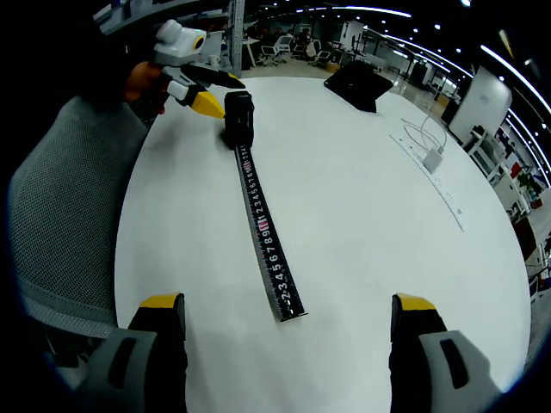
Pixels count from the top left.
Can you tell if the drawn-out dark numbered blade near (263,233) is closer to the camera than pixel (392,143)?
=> Yes.
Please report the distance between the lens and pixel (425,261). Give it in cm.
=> ~19.3cm.
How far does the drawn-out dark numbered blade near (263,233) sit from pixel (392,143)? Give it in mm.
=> ~372mm.
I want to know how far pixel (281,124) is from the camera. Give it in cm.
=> ~33.8cm.
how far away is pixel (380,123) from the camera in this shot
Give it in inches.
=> ~16.2in.
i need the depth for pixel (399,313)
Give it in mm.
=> ~74mm.
